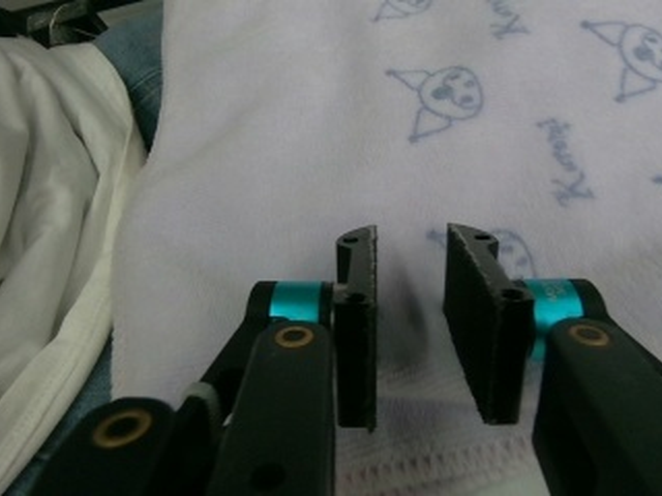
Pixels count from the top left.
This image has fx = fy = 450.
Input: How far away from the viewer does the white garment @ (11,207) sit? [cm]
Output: It's about 22 centimeters away.
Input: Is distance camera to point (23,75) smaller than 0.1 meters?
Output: no
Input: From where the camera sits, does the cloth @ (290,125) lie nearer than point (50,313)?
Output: yes
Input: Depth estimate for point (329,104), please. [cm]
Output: Depth: 18 centimeters.
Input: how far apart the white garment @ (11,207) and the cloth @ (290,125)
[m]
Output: Best guess: 0.14 meters.
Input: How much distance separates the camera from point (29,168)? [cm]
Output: I'd say 24 centimeters.
